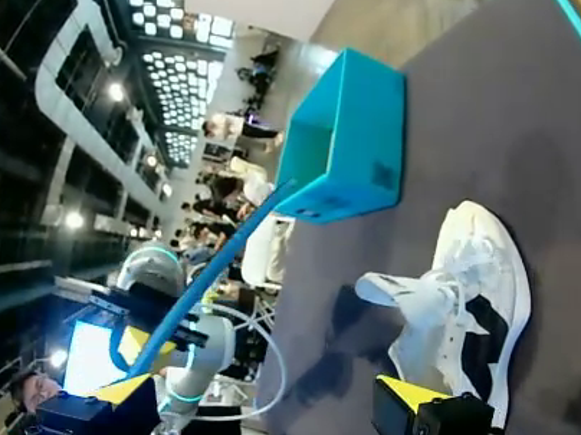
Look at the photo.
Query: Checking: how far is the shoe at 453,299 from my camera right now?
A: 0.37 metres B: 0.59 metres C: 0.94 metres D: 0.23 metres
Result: D
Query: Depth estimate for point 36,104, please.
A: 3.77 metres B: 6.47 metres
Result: A
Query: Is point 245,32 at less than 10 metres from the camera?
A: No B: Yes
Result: B
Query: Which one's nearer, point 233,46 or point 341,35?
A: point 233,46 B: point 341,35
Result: B
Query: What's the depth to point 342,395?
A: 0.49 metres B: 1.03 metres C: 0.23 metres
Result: A
